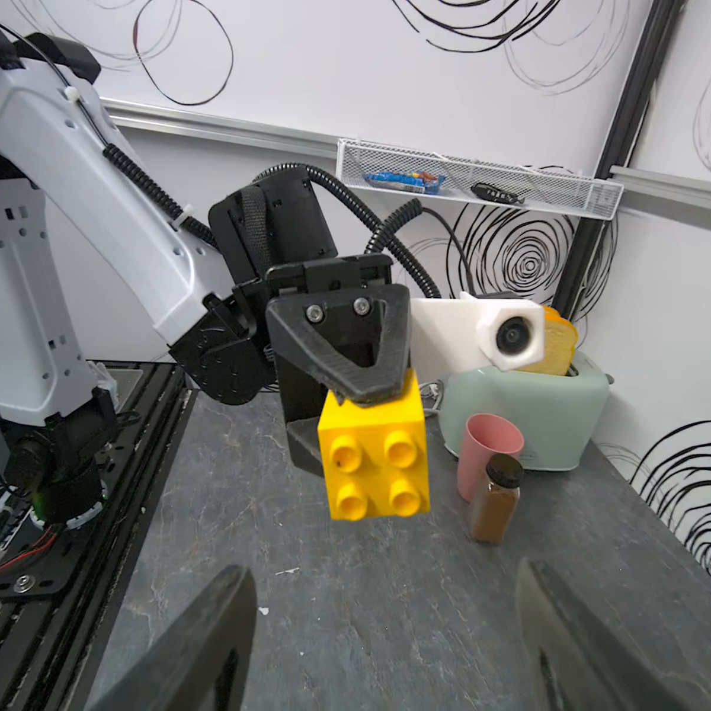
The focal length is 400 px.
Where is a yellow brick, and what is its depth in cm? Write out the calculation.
Position in the image: (375, 457)
Endpoints: (322, 455), (425, 440)
Apparent span = sqrt((425 - 322)^2 + (455 - 440)^2) = 104 px
True span: about 3.0 cm
Distance = focal length * true span / apparent span = 400 * 3.0 / 104 = 11.5 cm
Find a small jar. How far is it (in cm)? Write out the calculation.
Position in the image: (497, 487)
Endpoints: (479, 540), (510, 456)
Apparent span = sqrt((510 - 479)^2 + (540 - 456)^2) = 90 px
True span: about 11.3 cm
Distance = focal length * true span / apparent span = 400 * 11.3 / 90 = 50.2 cm
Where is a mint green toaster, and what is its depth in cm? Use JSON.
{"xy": [553, 406], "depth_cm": 56.9}
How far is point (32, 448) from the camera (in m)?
0.36
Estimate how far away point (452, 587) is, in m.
0.46
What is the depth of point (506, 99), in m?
0.64
